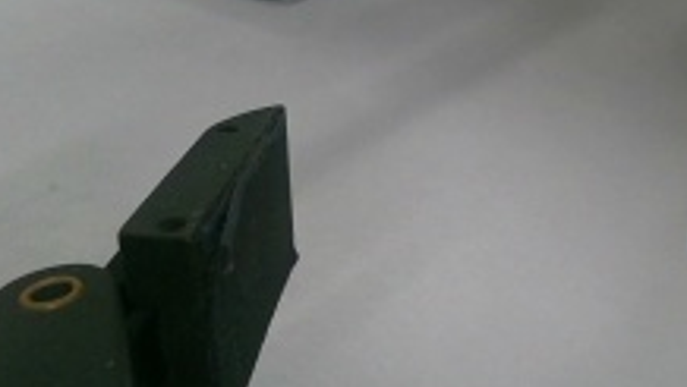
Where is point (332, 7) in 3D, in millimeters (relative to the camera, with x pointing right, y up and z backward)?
(-3, 56, -206)

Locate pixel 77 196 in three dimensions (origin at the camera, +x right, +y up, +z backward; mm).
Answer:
(-58, 0, -160)

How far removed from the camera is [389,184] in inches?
7.26

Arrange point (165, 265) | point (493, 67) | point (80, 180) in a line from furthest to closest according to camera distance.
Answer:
point (493, 67)
point (80, 180)
point (165, 265)

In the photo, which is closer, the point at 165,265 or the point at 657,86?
the point at 165,265

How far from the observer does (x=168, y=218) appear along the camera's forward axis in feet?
0.250

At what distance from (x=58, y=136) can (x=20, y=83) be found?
0.054 feet

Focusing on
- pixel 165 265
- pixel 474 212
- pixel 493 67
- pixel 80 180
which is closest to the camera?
pixel 165 265

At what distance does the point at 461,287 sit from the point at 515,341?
0.063ft

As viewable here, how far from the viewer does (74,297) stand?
0.074 meters

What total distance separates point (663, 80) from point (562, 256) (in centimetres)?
9.3

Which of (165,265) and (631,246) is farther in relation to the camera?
(631,246)

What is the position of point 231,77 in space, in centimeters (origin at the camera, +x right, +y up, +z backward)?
(-2.9, 3.1, -18.5)

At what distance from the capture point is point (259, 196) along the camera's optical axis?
9.1 centimetres

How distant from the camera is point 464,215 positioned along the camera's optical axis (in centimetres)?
18.7

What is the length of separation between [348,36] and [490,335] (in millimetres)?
95

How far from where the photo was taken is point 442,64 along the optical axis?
20.9 cm

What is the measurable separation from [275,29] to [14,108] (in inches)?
2.73

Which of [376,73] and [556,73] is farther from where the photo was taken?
[556,73]

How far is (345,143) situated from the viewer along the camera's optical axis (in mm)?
186

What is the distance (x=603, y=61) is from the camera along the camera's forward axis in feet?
0.758

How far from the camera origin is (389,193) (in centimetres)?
18.3

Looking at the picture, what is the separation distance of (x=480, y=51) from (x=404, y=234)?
0.238ft
